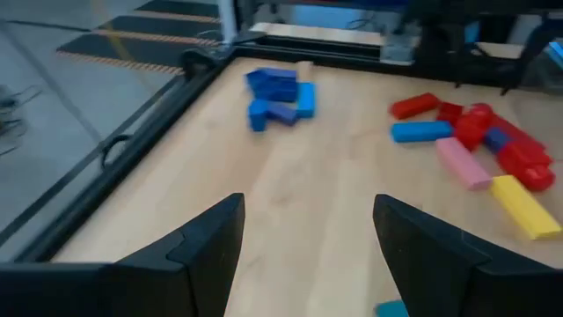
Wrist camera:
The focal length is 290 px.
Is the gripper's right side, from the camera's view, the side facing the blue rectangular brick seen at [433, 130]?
yes

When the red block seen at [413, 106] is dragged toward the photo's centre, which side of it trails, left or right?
right

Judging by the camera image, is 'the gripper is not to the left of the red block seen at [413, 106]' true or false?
false

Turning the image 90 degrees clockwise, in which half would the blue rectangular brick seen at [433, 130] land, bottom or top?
bottom

